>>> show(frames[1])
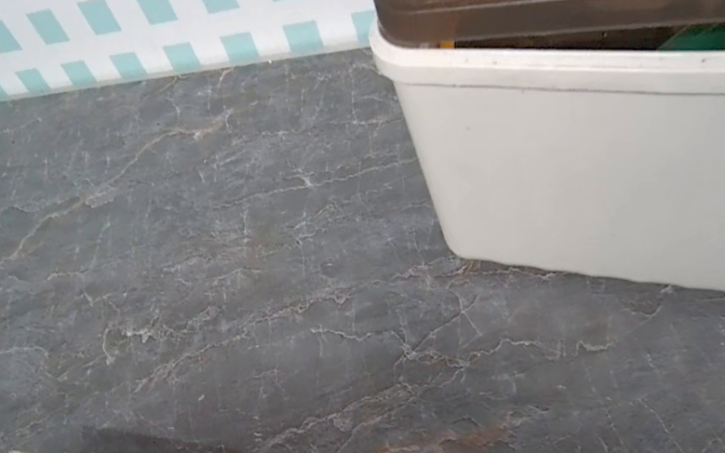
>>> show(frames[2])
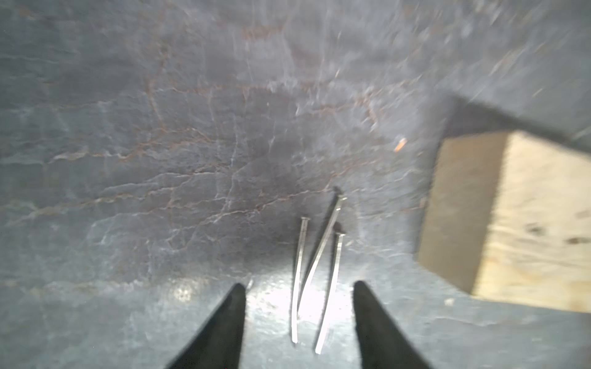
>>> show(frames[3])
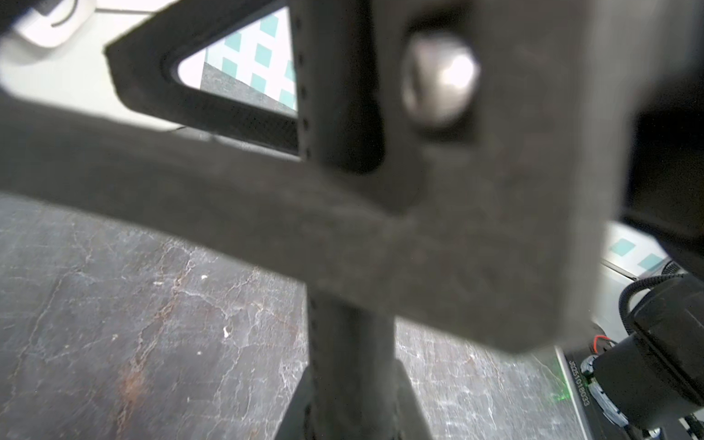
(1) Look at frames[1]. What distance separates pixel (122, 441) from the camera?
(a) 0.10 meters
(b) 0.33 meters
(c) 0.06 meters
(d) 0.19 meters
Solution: b
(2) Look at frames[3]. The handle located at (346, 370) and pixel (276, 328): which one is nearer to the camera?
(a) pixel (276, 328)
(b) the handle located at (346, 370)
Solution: b
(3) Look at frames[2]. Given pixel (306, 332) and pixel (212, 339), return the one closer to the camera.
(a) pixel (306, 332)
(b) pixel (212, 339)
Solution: b
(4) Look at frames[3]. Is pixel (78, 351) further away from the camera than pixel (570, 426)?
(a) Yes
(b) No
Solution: b
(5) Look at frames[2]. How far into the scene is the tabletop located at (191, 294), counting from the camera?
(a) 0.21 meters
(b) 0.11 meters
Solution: b
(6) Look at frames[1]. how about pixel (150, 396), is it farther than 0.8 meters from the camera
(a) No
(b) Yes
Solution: a
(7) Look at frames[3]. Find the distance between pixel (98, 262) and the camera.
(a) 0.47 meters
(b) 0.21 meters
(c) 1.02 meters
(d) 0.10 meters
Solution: b
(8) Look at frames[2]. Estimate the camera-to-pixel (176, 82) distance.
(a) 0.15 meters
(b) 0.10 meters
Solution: b
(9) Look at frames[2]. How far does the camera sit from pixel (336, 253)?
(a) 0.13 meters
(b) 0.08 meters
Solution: a
